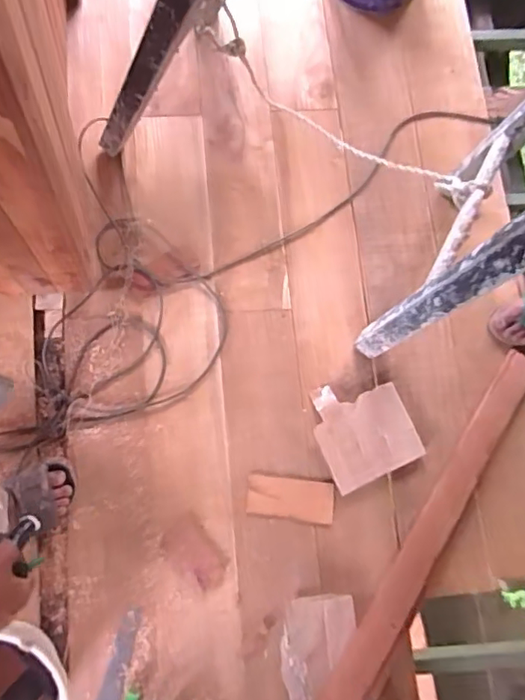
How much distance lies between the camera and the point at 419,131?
1.435 meters

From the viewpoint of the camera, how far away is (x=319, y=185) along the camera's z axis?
1350mm

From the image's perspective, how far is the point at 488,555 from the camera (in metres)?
1.302

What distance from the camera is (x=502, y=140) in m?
1.156

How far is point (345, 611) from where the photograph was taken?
1225mm

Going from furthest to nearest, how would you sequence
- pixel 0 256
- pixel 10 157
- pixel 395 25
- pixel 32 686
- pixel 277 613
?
pixel 395 25
pixel 277 613
pixel 32 686
pixel 0 256
pixel 10 157

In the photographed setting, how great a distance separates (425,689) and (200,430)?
0.653 m

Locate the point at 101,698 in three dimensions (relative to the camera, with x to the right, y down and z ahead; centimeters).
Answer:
(-32.4, 66.5, 117.3)

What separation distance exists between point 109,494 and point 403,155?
106.7cm

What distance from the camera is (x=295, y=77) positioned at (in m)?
1.416

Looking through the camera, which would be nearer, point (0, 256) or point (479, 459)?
point (0, 256)

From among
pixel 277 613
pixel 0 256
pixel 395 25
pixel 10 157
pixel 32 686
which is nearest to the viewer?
pixel 10 157

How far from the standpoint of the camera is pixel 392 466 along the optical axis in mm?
1307

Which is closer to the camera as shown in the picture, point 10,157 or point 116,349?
point 10,157

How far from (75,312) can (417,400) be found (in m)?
0.794

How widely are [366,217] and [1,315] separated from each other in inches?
34.39

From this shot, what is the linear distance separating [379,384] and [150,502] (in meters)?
0.565

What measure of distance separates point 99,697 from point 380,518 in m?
0.656

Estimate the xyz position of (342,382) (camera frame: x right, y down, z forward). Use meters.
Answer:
(0.166, 0.061, 1.325)

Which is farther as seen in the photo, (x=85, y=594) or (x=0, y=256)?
(x=85, y=594)

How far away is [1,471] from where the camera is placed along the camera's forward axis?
1.155m

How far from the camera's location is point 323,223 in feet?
4.457

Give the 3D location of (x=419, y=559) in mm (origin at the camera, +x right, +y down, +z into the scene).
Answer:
(300, 407, 1292)
